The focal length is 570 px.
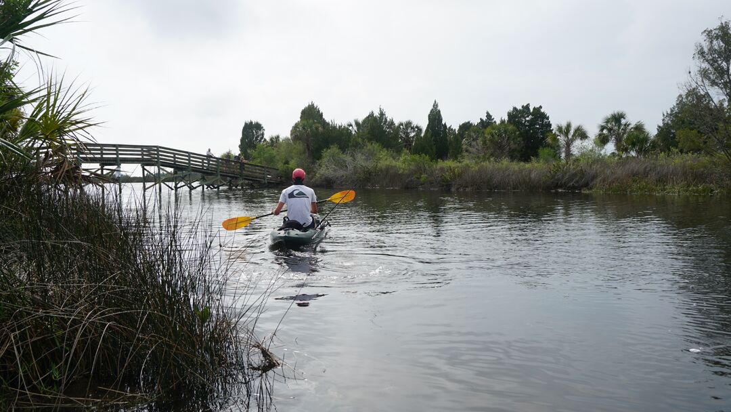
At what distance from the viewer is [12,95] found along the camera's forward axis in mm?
6605

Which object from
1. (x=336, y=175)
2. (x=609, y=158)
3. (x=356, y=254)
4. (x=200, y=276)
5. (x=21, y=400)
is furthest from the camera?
(x=336, y=175)

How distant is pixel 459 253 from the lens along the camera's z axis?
41.5 feet

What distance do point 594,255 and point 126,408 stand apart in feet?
33.0

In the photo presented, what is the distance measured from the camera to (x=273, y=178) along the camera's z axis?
188 ft

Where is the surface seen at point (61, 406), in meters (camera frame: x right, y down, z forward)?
(-2.26, 1.49, 4.22)

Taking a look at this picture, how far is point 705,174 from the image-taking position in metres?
31.4

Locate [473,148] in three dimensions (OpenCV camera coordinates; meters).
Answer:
(11.23, -6.02, 59.09)

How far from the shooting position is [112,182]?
677 centimetres

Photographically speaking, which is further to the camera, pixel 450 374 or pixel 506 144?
pixel 506 144

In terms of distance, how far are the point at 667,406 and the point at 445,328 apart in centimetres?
271

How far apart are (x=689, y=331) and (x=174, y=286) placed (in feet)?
18.3

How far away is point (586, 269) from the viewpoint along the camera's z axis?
410 inches

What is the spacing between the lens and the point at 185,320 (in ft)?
14.9

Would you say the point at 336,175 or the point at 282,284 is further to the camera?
the point at 336,175

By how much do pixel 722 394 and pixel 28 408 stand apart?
5.43 metres

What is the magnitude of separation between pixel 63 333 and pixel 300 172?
826cm

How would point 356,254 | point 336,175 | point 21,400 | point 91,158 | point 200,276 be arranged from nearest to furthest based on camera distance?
point 21,400, point 200,276, point 91,158, point 356,254, point 336,175

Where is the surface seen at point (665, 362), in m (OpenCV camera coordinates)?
(2.89, 1.51, 5.49)

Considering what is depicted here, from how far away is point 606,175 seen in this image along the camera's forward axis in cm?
3594

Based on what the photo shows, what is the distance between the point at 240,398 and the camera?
15.3ft

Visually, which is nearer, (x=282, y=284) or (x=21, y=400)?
(x=21, y=400)

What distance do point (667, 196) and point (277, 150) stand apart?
48321 millimetres
